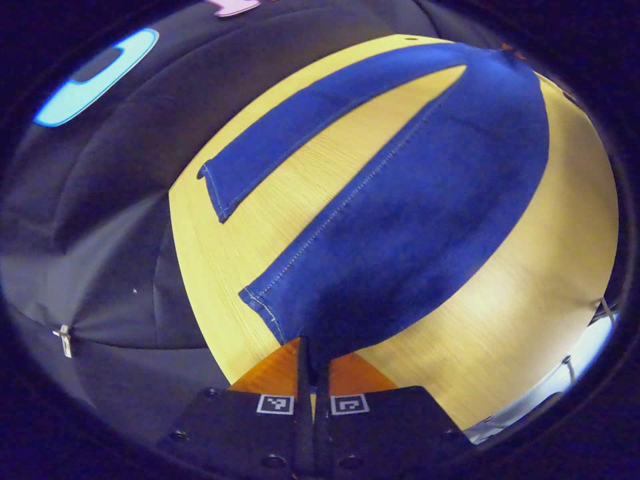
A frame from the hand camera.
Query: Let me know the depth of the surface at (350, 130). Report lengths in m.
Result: 0.237 m
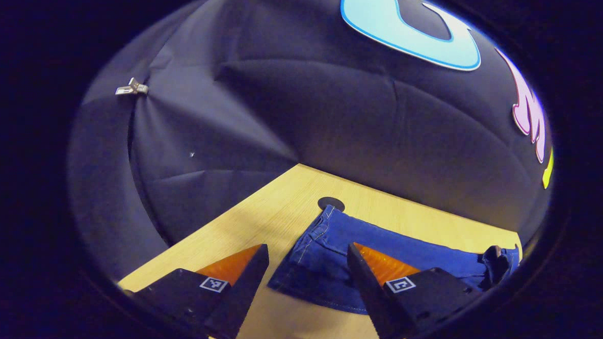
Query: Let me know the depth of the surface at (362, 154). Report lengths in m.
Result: 0.344 m
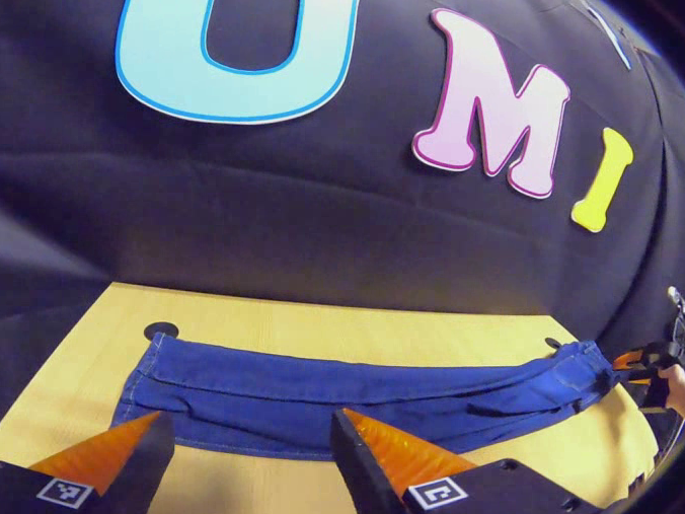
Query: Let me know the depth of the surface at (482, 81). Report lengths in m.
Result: 0.376 m
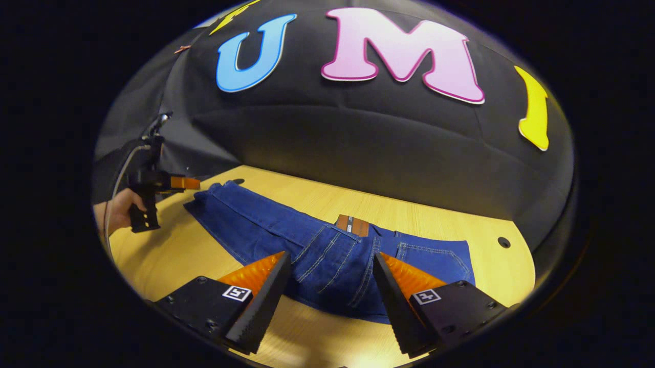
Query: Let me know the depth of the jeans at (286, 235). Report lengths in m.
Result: 0.298 m
